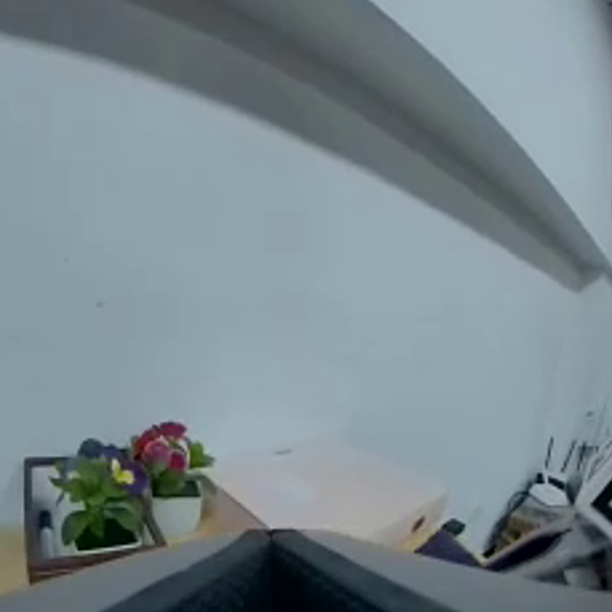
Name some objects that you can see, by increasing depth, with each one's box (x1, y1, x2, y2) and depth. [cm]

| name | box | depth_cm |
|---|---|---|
| wooden tray | [21, 457, 163, 585] | 28.3 |
| potted flower plant | [53, 438, 150, 553] | 35.6 |
| potted flower plant | [131, 422, 214, 540] | 46.2 |
| white flower pot | [152, 494, 203, 540] | 47.8 |

